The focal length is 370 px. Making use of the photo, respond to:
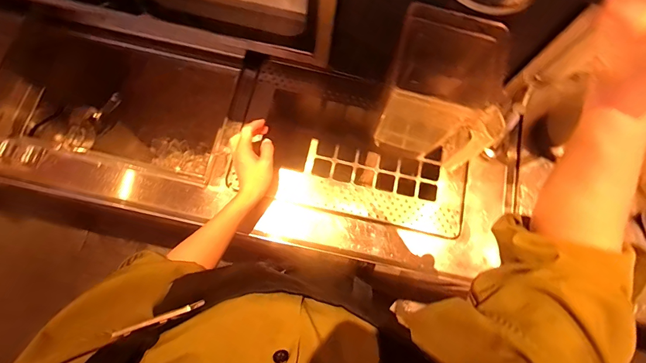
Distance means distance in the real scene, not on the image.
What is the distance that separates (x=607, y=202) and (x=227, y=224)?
0.434 meters

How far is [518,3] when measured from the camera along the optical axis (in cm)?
35.5

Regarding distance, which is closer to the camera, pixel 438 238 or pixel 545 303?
pixel 545 303

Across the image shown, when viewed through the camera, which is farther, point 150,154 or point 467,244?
point 150,154

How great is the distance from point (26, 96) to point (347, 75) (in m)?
0.634

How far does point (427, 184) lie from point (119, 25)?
74.4 centimetres

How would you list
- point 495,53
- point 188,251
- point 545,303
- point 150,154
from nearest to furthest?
1. point 545,303
2. point 188,251
3. point 495,53
4. point 150,154

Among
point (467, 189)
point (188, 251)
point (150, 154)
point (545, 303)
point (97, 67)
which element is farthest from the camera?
point (150, 154)

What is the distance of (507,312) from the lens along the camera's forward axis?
293mm

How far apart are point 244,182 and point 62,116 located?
1.683 ft

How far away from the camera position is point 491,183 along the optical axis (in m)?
0.681

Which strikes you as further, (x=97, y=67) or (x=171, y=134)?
(x=171, y=134)

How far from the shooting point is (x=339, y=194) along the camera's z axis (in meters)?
0.658

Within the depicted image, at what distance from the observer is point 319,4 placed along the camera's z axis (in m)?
0.543

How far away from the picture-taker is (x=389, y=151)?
0.681 meters

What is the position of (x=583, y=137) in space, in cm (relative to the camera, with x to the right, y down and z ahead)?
(19.3, -3.2, 27.2)

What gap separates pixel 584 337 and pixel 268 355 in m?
0.225

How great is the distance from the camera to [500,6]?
36.0 centimetres

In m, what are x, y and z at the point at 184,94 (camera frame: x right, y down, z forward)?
(-0.390, -0.245, 1.031)

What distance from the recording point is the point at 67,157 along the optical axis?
635 mm

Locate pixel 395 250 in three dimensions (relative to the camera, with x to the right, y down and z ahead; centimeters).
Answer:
(12.5, 11.9, 62.9)

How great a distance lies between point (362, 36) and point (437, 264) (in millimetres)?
421

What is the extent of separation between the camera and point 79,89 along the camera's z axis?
79.0cm
